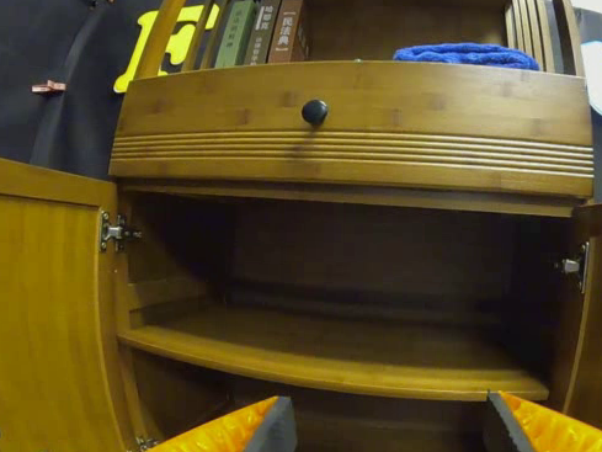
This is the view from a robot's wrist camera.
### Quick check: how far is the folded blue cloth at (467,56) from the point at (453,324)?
53.5 centimeters

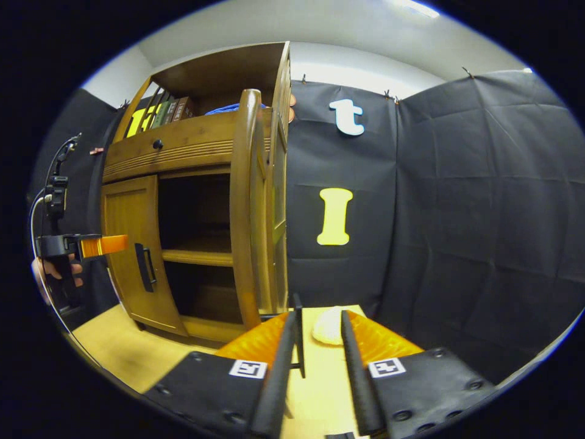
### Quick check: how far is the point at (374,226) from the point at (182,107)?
116.6 centimeters

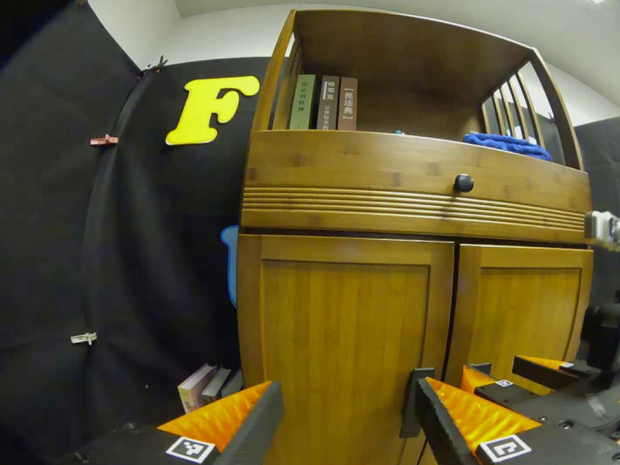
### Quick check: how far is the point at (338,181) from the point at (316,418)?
38.6 centimeters

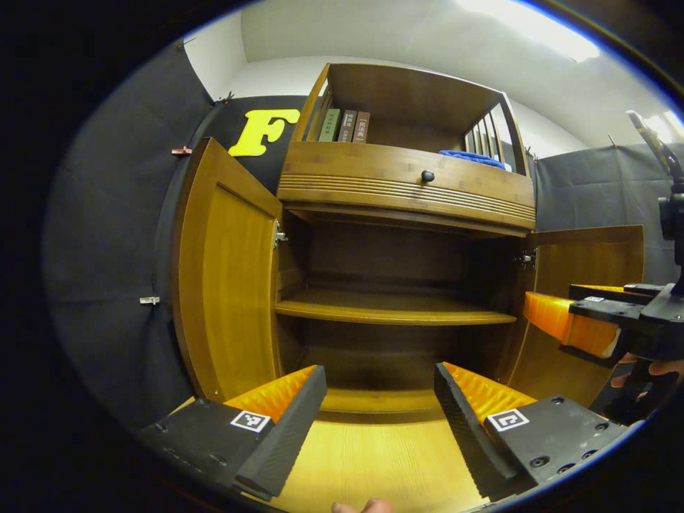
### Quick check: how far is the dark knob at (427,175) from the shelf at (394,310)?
33.1 centimeters

